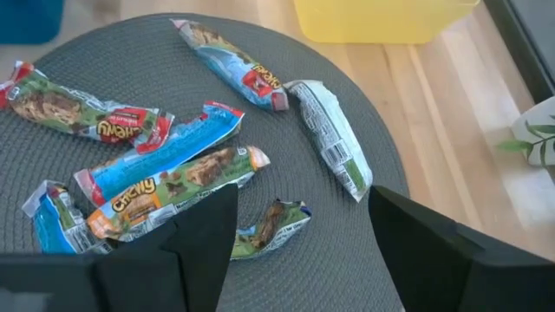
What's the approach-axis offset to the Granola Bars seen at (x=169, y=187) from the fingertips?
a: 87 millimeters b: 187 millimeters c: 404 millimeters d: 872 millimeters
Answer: a
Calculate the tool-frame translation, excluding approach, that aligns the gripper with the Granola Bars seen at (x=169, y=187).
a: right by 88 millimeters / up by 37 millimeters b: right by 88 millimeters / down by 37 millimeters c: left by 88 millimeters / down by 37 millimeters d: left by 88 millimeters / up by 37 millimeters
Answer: c
